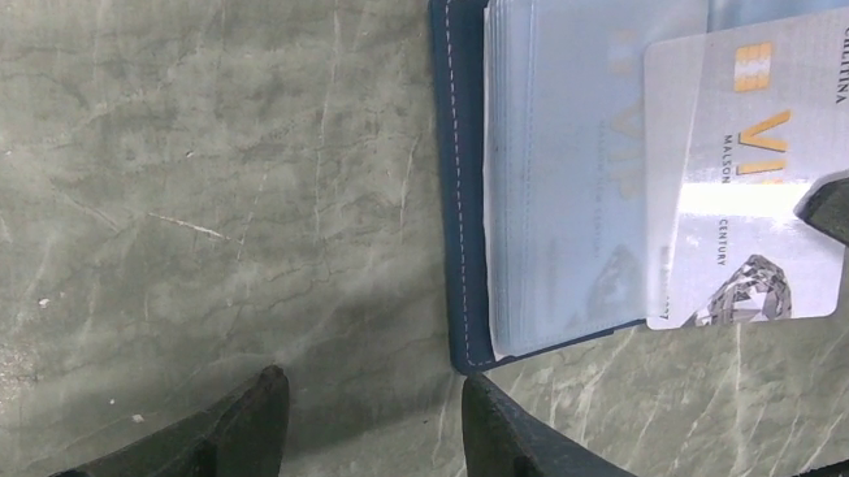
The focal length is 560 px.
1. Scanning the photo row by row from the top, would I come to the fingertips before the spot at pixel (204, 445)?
Yep
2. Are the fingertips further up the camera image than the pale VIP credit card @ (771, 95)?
Nope
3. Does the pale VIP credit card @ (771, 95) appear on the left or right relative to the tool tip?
right
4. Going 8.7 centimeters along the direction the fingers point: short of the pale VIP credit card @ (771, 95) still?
Nope
